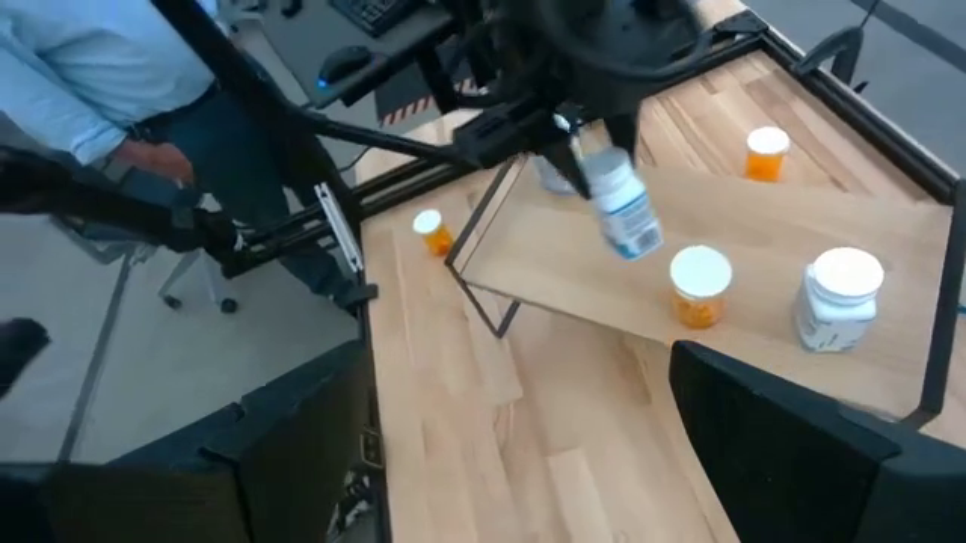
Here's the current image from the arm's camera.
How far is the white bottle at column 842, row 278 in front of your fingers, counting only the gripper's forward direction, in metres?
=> Approx. 0.213 metres.
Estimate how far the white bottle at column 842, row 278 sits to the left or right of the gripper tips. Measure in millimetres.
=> 237 millimetres right.
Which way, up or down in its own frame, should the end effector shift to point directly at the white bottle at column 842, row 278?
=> Down.
